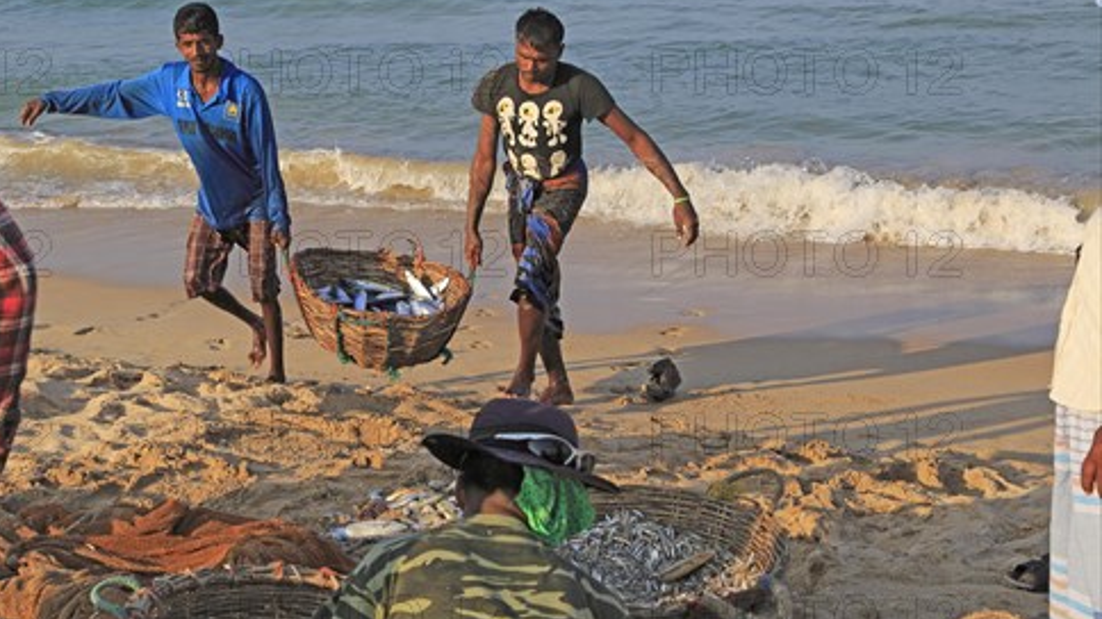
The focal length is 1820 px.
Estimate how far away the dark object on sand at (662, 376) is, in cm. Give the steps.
Opposite edges: (662, 357), (662, 402)
True size ≈ 22.9 cm
Size in the image = 402 − 357 = 45 px
Distance = focal length × true size ÷ size in the image = 1820 × 22.9 ÷ 45 = 926.2 cm
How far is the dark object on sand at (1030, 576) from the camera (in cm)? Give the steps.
Opposite edges: (1006, 573), (1049, 573)
True size ≈ 15.0 cm
Size in the image = 1049 − 1006 = 43 px
Distance = focal length × true size ÷ size in the image = 1820 × 15.0 ÷ 43 = 634.9 cm
